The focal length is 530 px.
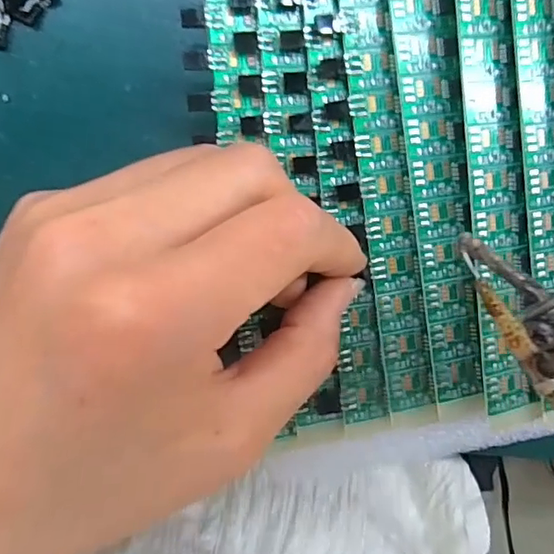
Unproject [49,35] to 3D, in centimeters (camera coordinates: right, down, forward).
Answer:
(-7.0, -7.5, 16.2)

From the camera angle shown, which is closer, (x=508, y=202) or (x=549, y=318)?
(x=549, y=318)

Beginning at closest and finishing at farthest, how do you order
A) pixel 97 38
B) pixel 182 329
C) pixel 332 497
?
pixel 182 329 → pixel 97 38 → pixel 332 497

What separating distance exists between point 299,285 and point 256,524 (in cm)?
20.8

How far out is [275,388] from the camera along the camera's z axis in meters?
0.131

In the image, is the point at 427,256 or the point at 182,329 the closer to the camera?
the point at 182,329

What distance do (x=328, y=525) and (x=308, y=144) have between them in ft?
0.809

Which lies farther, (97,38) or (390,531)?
(390,531)

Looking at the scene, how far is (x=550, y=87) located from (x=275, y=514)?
0.267m

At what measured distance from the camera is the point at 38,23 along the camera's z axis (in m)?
0.161

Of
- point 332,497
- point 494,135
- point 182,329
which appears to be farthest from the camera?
point 332,497

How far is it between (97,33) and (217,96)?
0.153 feet

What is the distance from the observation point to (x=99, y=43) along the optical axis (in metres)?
0.164

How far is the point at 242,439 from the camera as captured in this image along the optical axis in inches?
4.94

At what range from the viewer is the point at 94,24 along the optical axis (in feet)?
0.535

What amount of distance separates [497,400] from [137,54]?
0.152 meters

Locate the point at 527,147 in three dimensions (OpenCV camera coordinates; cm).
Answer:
(7.0, -3.6, 14.1)

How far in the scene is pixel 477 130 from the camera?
0.462 ft

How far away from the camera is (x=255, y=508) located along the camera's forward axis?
0.319m

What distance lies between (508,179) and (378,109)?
0.043 meters

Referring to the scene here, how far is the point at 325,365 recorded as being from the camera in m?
0.140

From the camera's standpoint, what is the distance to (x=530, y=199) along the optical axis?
0.145 meters

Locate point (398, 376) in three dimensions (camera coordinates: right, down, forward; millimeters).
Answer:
(37, 30, 165)
